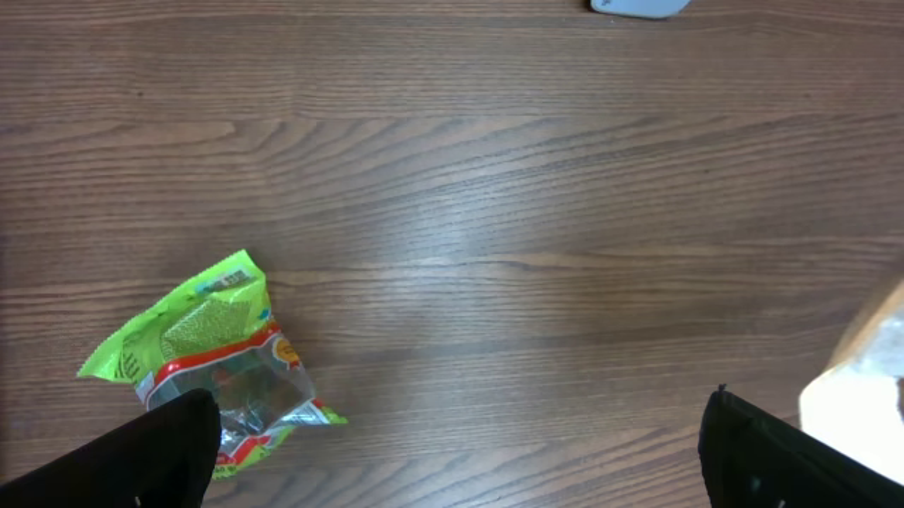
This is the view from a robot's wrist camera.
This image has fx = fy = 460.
Question: How far must I push the gripper forward so the fingertips line up with the snack bag at x=205, y=343? (in inches) Tell me briefly.
Answer: 7.0 inches along the approach axis.

Question: In which lateral direction, left or right, does the snack bag at x=205, y=343 sit relative to the gripper? Tell me briefly.
Answer: The snack bag at x=205, y=343? left.

